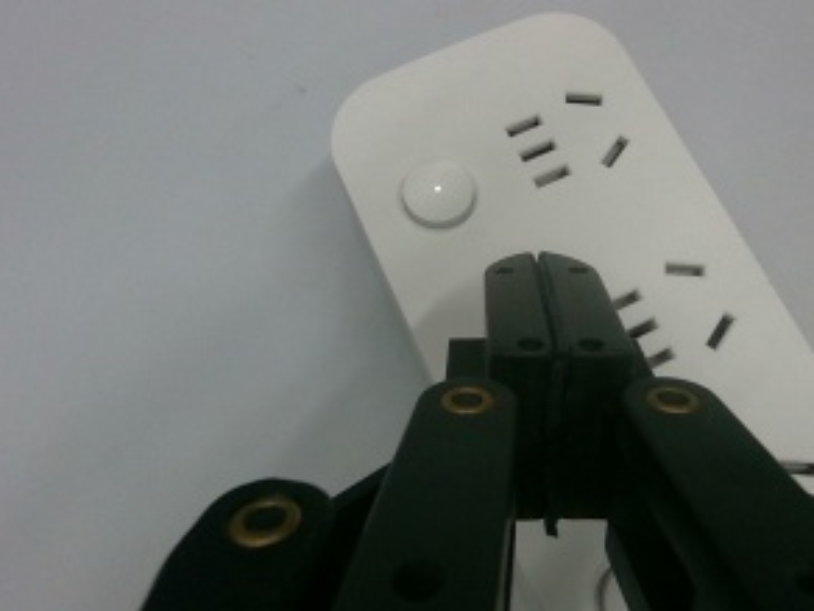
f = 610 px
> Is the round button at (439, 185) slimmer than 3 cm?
yes
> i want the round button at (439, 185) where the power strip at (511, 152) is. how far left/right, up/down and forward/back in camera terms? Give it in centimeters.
right by 1.5 cm, then up by 0.8 cm, then forward by 0.4 cm
